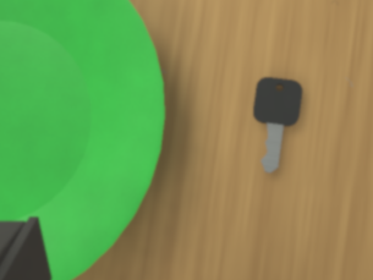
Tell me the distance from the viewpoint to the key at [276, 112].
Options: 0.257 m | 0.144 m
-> 0.257 m
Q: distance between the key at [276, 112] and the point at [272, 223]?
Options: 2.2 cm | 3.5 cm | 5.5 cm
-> 5.5 cm
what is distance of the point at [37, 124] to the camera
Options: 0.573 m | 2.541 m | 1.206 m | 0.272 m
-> 0.272 m
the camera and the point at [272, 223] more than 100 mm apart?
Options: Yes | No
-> Yes
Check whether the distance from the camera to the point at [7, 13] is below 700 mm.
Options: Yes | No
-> Yes
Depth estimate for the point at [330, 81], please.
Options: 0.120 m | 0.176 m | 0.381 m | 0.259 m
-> 0.259 m
